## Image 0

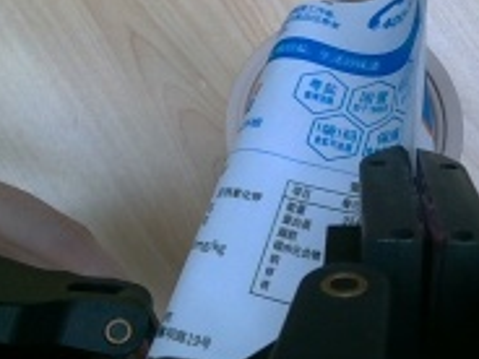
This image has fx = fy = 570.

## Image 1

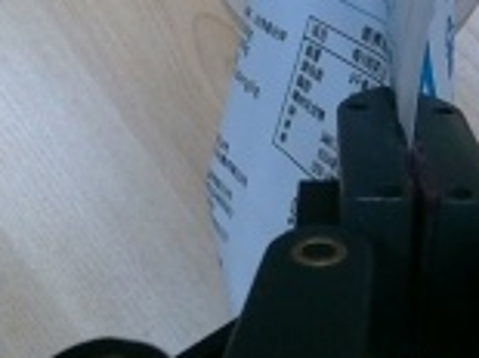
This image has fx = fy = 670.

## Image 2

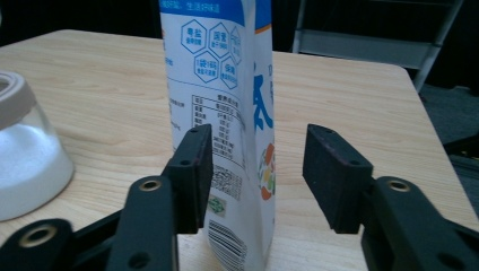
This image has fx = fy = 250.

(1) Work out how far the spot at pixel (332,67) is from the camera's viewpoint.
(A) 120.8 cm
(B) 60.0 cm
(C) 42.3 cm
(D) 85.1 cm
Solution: C
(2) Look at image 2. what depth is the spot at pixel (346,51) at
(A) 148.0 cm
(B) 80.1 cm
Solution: A
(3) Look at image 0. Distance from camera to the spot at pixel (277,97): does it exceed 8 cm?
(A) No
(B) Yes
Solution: B
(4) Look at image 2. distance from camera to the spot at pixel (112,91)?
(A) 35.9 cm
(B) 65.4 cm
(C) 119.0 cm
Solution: A
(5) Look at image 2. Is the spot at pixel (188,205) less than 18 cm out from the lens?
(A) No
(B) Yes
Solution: B
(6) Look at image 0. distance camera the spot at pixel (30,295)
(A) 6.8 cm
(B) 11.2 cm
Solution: B
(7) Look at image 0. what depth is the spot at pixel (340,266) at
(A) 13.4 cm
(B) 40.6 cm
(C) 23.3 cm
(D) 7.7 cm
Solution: D
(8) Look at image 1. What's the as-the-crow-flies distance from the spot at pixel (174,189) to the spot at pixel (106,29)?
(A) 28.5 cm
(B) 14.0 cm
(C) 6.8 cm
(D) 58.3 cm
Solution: C
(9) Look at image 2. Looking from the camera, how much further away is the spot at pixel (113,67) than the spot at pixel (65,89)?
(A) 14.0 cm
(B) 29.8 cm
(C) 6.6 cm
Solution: C
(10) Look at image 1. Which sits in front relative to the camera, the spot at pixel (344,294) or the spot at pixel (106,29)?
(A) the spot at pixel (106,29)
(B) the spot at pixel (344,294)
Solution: B
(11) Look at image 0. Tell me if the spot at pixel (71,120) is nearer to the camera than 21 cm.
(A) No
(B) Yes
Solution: A
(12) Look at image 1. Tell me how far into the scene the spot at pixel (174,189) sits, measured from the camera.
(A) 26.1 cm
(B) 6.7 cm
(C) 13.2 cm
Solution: A
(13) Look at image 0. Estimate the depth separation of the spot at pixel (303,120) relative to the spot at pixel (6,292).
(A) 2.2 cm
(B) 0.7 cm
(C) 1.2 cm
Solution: A
